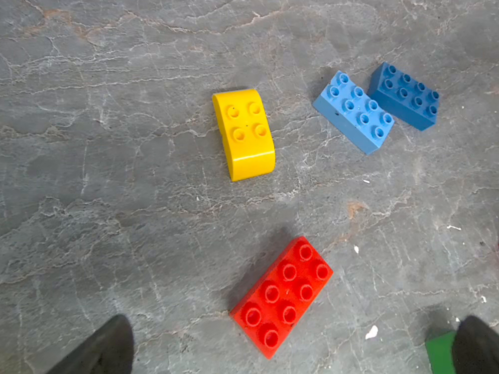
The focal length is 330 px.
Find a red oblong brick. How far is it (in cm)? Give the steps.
Location: (282, 296)
Opposite edges: (262, 277), (303, 314)
Apparent size = sqrt((303 - 262)^2 + (314 - 277)^2) = 55 px
Actual size: about 3.4 cm
Depth = focal length * actual size / apparent size = 330 * 3.4 / 55 = 20.4 cm
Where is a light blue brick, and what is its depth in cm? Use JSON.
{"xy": [354, 112], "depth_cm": 27.5}
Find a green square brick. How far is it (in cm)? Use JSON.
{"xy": [439, 363], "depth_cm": 23.9}
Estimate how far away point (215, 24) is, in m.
0.276
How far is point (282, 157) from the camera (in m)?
0.259
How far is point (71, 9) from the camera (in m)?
0.238
